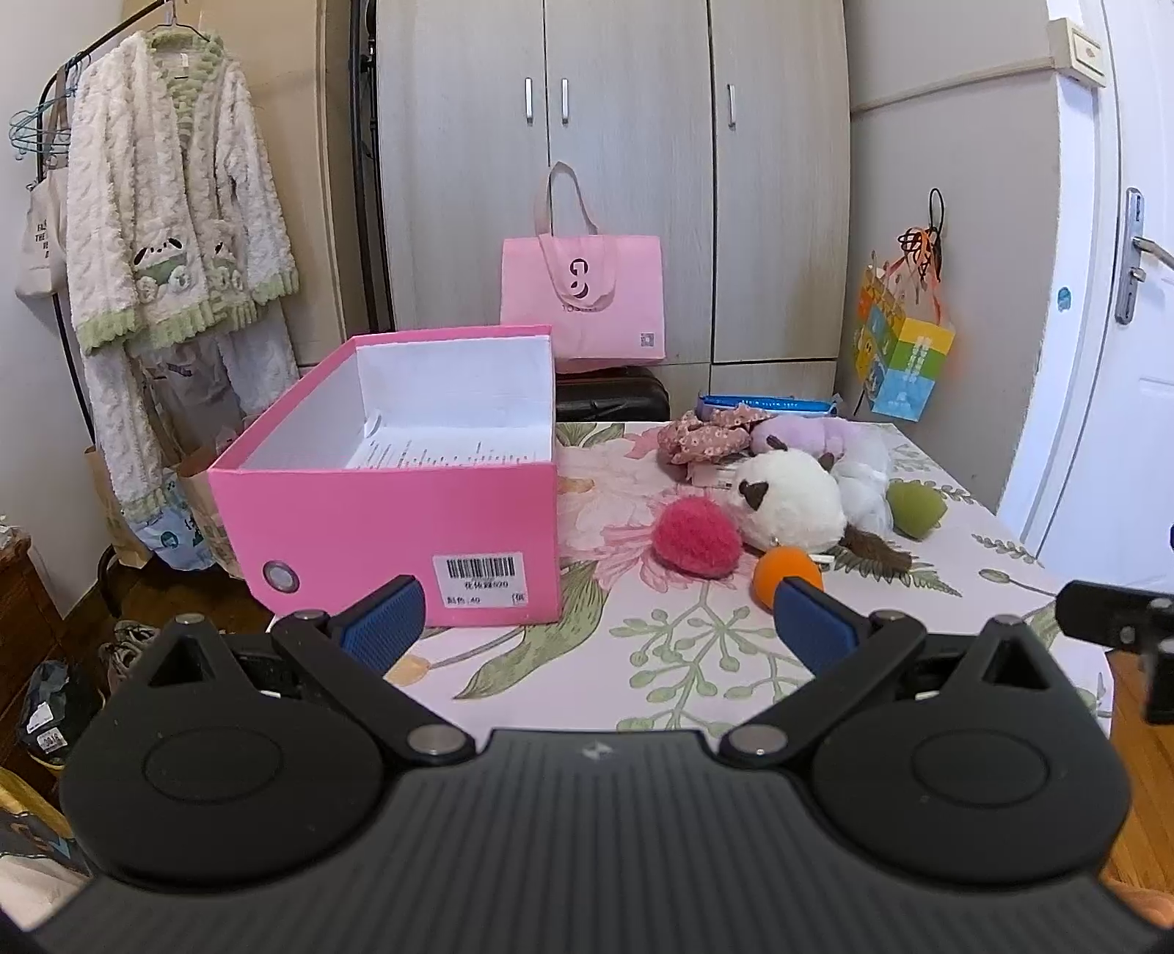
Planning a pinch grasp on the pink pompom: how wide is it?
~5.9 centimeters
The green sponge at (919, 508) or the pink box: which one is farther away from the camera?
the green sponge
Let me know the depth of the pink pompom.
~33.9 centimeters
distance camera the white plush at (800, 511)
~33.9 centimeters
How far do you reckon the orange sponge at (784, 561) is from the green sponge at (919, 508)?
~14.8 centimeters
